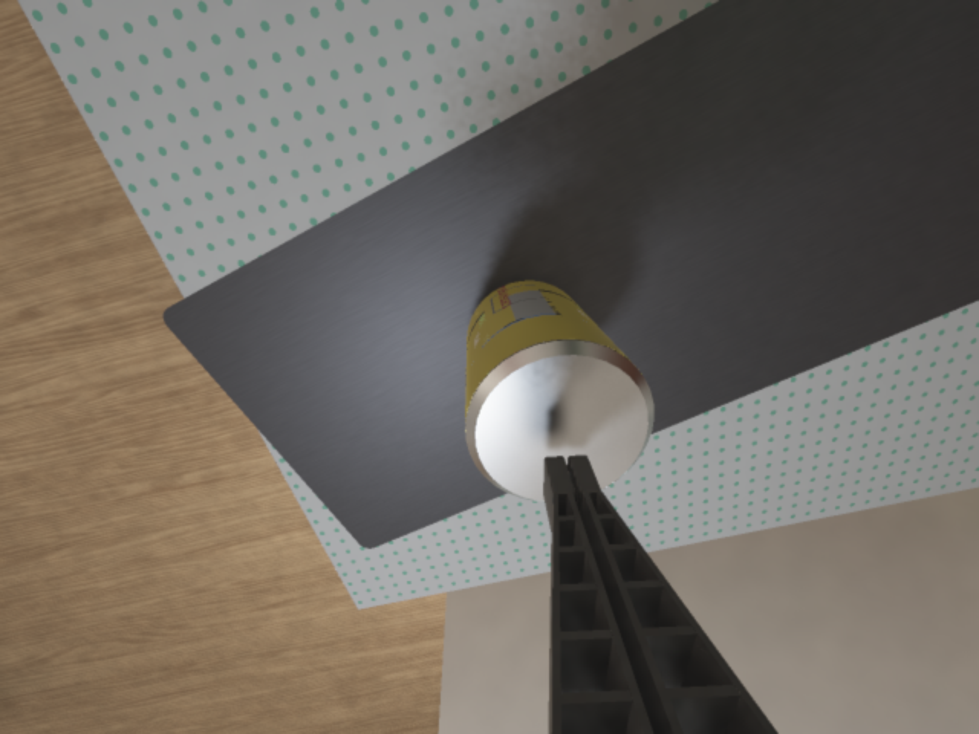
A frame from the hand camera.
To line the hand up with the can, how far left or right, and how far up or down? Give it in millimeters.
Shift 4 mm left and 24 mm up.
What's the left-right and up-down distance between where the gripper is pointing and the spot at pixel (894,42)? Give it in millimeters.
Shift 179 mm right and 156 mm up.
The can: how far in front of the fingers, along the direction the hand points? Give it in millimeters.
I'd say 18 mm.
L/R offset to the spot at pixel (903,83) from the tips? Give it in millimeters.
Estimate: 191 mm right.
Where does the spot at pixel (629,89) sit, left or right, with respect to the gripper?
Right, as far as I can tell.
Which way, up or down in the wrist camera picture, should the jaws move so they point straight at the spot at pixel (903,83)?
It's up.
